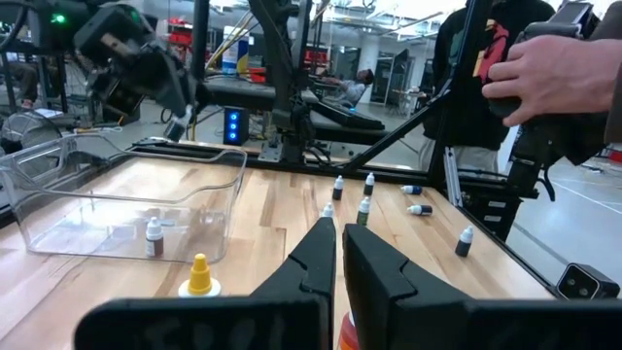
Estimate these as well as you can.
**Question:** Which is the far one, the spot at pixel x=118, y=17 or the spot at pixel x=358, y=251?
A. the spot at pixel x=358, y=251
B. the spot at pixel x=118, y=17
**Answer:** B. the spot at pixel x=118, y=17

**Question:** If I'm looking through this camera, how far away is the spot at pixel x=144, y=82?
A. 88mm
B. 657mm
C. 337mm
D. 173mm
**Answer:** C. 337mm

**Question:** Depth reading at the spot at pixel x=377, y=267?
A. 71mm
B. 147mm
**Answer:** A. 71mm

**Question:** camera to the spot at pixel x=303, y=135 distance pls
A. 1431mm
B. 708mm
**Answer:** B. 708mm

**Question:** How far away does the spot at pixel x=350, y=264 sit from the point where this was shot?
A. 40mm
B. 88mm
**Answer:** B. 88mm

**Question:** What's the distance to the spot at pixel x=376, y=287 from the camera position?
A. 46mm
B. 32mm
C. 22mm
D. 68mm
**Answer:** D. 68mm

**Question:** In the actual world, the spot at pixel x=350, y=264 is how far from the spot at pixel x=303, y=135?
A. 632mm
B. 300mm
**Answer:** A. 632mm

